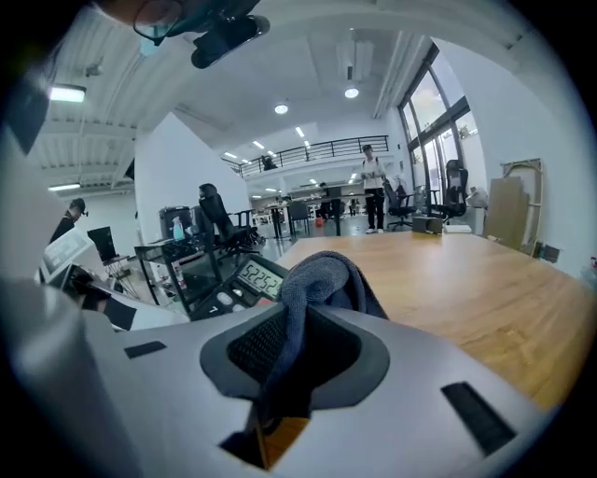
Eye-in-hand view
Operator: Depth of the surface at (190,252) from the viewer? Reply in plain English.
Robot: Approximately 1.03 meters.
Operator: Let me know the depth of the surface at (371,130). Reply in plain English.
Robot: Looks like 5.02 meters.
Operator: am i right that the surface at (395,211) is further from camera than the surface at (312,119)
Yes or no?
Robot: no
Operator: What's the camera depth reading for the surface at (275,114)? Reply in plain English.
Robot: Roughly 4.82 meters from the viewpoint.
